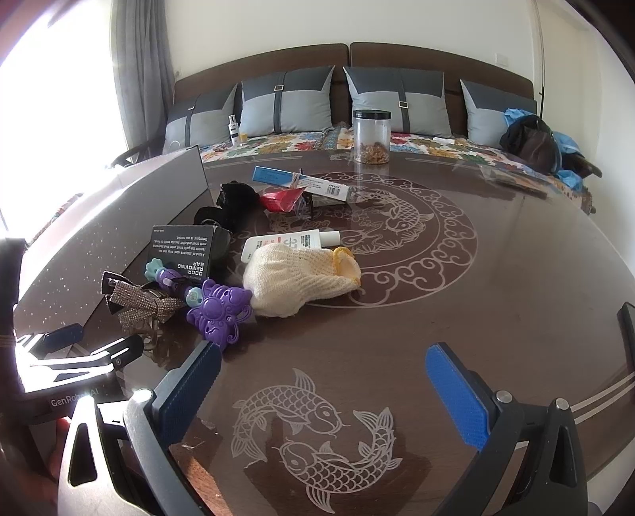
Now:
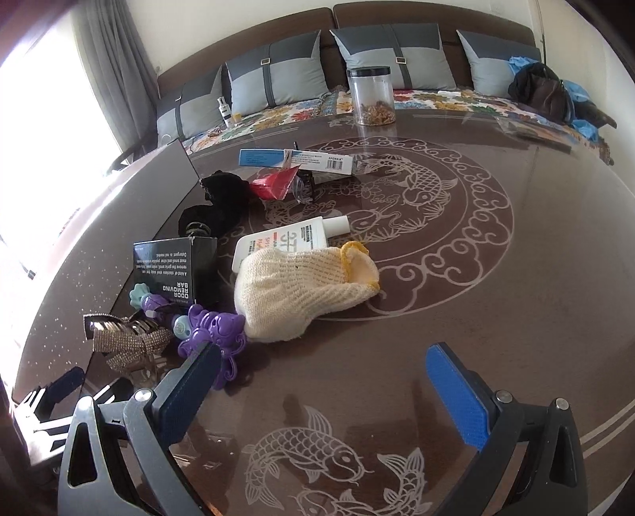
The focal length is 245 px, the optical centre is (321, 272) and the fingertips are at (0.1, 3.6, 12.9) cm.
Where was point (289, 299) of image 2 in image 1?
[292, 280]
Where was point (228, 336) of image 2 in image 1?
[237, 305]
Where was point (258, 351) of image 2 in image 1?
[254, 329]
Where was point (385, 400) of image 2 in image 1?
[360, 368]
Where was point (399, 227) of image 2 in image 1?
[379, 245]
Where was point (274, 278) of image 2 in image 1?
[282, 263]
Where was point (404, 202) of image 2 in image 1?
[386, 227]
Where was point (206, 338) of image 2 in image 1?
[217, 305]
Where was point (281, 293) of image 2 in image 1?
[286, 274]
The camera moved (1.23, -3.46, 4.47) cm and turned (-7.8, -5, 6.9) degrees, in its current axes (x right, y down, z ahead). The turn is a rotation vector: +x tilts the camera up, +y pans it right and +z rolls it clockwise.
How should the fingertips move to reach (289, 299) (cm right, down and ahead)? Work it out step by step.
Same point in image 1: (292, 280)
Lens distortion: small
Corrected for the turn = (292, 280) rotated by (7.8, 5, -6.9) degrees = (313, 249)
Shift in y = 249 - 299 = -50 px
Pixels from centre = 249 - 272 = -23 px
Depth = (focal length * move down - pixels from centre * move ahead) / shift = (245 * (-3.46) - (-23) * 4.47) / (-50) = (-847.7 - (-102.81)) / (-50) = -744.89 / (-50) = 14.9 cm
Right of the camera = (x - centre x) * depth / focal length = (289 - 321) * 14.9 / 245 = -1.9 cm
Down from the camera = (y - centre y) * depth / focal length = (299 - 272) * 14.9 / 245 = 1.6 cm
From the fingertips = (right, down, depth) - fingertips = (-1.9, 1.6, 14.9) - (0.1, 3.6, 12.9) = (-2.0, -2.0, 2.0) cm
Between the fingers? no
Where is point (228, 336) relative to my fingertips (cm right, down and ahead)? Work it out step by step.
Same point in image 1: (237, 305)
Lens distortion: small
Corrected for the turn = (237, 305) rotated by (7.8, 5, -6.9) degrees = (263, 279)
Shift in y = 279 - 336 = -57 px
Pixels from centre = 279 - 272 = 7 px
Depth = (focal length * move down - pixels from centre * move ahead) / shift = (245 * (-3.46) - 7 * 4.47) / (-57) = (-847.7 - 31.29) / (-57) = -878.99 / (-57) = 15.4 cm
Right of the camera: about -6.4 cm
Down from the camera: about 4.3 cm
From the fingertips = (right, down, depth) - fingertips = (-6.4, 4.3, 15.4) - (0.1, 3.6, 12.9) = (-6.5, 0.7, 2.5) cm
Between the fingers? no
